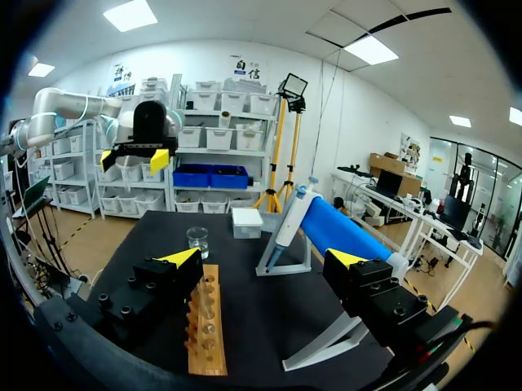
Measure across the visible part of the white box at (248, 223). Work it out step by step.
Real span ≈ 10.2 cm
Edges: (233, 223), (262, 223)
Span in the image = 262 - 233 = 29 px
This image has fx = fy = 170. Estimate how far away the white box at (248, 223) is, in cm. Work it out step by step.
Distance = focal length · real span / span in the image = 170 · 10.2 / 29 = 59.8 cm
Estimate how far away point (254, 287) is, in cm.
39.9
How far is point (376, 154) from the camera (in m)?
2.63
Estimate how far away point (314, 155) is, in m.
2.58
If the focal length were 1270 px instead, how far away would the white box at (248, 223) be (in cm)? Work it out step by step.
Distance = focal length · real span / span in the image = 1270 · 10.2 / 29 = 446.7 cm
